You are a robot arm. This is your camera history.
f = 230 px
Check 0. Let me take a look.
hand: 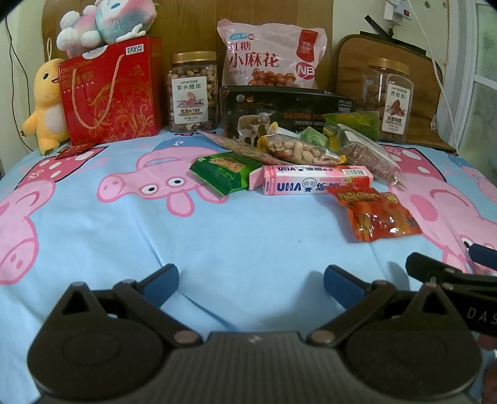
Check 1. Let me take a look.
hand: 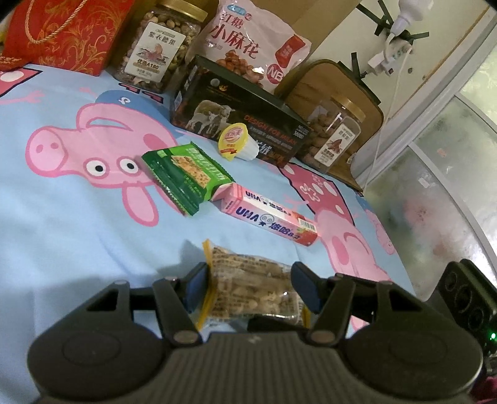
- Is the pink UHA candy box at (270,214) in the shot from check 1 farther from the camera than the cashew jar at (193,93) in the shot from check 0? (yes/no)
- no
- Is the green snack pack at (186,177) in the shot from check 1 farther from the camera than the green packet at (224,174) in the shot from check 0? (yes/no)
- no
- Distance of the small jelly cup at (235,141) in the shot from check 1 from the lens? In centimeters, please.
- 27.2 cm
